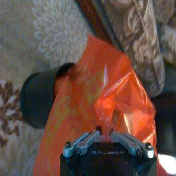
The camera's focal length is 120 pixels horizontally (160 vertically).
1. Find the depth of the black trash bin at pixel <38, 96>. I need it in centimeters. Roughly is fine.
50
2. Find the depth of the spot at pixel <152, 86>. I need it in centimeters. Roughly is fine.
109
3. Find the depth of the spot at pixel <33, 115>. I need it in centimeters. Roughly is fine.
56
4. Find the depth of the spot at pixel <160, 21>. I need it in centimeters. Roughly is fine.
125
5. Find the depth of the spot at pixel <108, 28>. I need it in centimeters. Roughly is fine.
90
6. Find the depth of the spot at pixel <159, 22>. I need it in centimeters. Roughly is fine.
125
